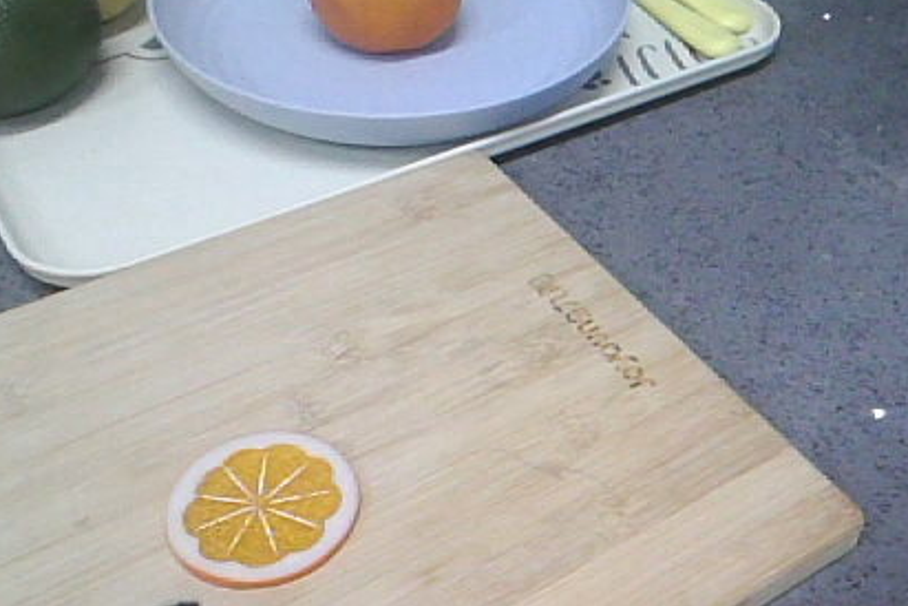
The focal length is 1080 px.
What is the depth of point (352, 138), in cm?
46.7
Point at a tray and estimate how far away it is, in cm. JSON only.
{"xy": [131, 171], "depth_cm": 46.6}
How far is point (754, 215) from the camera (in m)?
0.46
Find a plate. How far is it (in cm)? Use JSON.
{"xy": [533, 32], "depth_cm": 55.0}
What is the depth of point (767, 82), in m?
0.53
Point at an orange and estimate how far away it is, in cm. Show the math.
Location: (370, 9)
Edges: (317, 12), (458, 12)
Apparent size = 458 - 317 = 141 px
True size: about 6.5 cm
Depth = focal length * true size / apparent size = 1080 * 6.5 / 141 = 49.8 cm
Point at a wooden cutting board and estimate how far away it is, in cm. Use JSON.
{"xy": [582, 507], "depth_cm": 34.7}
